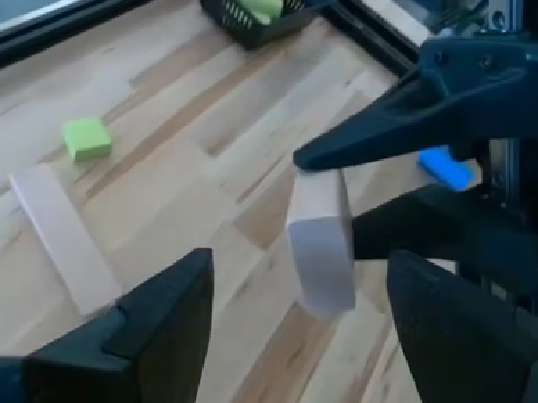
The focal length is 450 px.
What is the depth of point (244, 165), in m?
0.442
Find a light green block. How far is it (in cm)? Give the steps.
Position in the image: (88, 139)
Opposite edges: (65, 143), (108, 134)
Size in the image = sqrt((108 - 65)^2 + (143 - 134)^2) = 44 px
True size: about 3.5 cm
Distance from the camera = focal length * true size / size in the image = 450 * 3.5 / 44 = 35.8 cm
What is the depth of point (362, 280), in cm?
42.7
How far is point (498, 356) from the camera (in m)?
0.067
